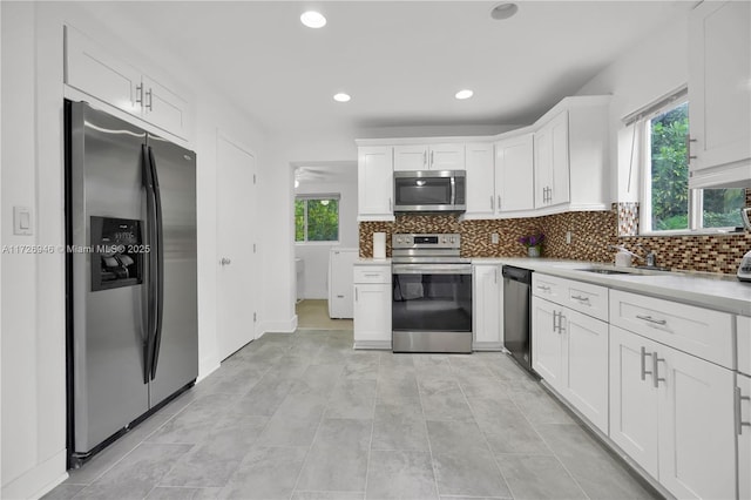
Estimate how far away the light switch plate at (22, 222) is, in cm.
137.5
